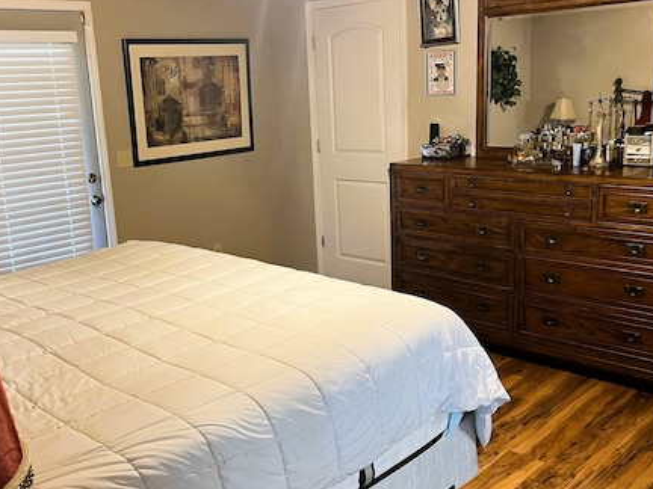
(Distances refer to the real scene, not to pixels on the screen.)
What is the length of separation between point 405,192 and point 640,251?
1.36 metres

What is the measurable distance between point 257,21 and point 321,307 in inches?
135

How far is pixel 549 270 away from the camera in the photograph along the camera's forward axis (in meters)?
3.62

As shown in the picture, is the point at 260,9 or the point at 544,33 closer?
the point at 544,33

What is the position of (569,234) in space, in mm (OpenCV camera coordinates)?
(1210, -50, 3508)

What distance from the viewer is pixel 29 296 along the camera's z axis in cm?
269

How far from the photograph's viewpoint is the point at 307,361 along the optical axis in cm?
195

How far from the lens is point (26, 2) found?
3.86 meters

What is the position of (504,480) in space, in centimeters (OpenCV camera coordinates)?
(71, 95, 281)

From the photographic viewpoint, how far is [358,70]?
4.86 m

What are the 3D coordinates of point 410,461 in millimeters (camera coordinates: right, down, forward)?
(267, 694, 2222)

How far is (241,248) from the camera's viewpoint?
5.29 meters

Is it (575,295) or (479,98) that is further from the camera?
(479,98)

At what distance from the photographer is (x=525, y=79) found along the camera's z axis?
406 centimetres

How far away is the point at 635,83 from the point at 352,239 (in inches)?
88.1

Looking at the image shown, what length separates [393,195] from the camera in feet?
13.9

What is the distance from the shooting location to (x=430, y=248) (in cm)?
412

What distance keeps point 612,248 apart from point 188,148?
2846 millimetres

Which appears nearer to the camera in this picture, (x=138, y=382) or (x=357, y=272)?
(x=138, y=382)

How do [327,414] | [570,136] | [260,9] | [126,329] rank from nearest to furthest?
1. [327,414]
2. [126,329]
3. [570,136]
4. [260,9]

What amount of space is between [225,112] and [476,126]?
184cm

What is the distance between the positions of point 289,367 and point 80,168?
9.29 ft

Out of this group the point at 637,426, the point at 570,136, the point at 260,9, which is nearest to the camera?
the point at 637,426
